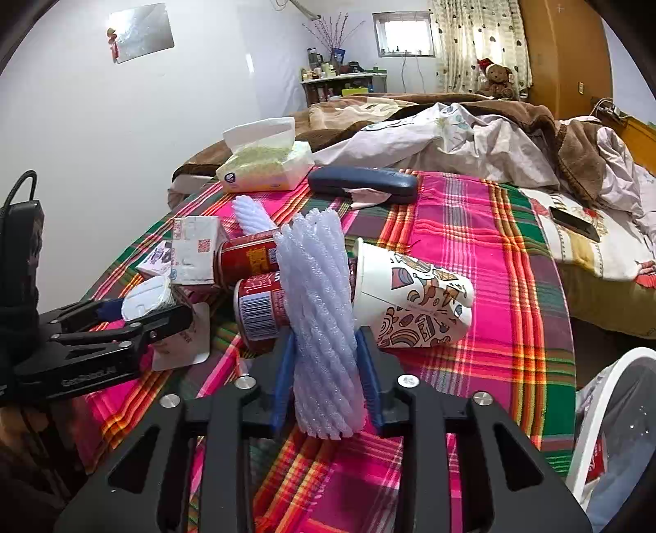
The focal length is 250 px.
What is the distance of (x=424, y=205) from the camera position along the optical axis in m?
0.273

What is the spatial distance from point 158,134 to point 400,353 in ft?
4.990

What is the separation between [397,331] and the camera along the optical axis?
0.135m

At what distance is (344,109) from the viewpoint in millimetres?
1046

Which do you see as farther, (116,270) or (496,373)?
(116,270)

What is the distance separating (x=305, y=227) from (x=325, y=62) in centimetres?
270.6

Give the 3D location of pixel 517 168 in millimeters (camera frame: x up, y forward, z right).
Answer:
(277, 478, 521)

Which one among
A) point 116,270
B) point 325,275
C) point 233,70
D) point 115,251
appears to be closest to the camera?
point 325,275

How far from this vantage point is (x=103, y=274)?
301 millimetres

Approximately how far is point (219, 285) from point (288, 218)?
0.150 metres

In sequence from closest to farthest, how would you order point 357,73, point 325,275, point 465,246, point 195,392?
point 325,275 < point 195,392 < point 465,246 < point 357,73

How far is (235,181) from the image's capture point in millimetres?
369

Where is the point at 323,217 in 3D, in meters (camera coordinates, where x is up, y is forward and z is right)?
(0.024, 0.110, 0.001)

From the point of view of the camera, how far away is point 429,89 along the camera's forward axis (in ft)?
5.868

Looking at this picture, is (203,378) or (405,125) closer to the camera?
(203,378)

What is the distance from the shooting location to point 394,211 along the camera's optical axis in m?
0.276

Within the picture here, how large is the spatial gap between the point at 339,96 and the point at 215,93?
1220 mm

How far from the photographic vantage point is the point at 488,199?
0.878 feet

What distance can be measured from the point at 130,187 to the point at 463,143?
1.439m

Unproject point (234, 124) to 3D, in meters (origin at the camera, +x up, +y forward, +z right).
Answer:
(1.027, 1.472, -0.601)

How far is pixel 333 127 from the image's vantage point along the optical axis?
748mm

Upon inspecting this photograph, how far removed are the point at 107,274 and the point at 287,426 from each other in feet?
1.224

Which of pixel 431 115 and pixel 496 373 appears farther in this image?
pixel 431 115
